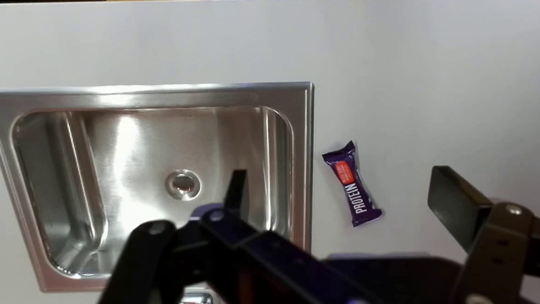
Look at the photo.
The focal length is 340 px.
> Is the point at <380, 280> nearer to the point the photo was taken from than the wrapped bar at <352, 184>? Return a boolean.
true
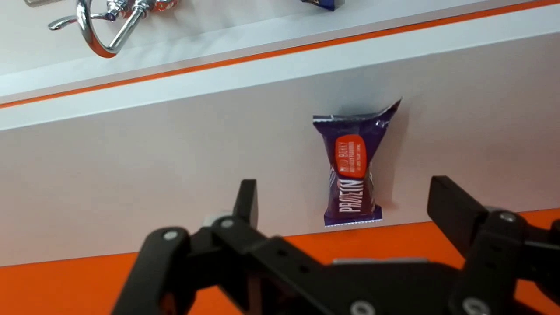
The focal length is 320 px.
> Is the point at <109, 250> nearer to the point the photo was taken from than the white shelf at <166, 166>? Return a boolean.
false
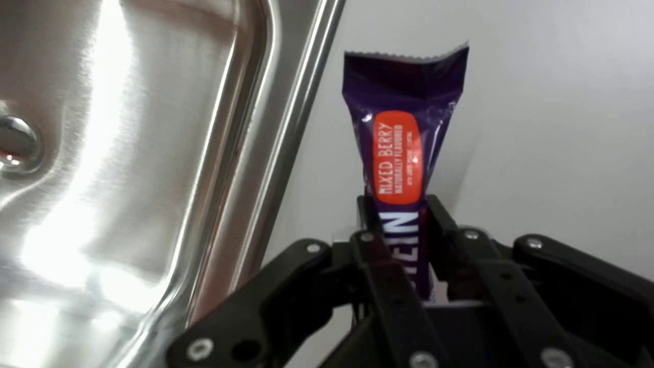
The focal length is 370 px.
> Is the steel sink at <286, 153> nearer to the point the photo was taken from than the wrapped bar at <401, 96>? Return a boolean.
false
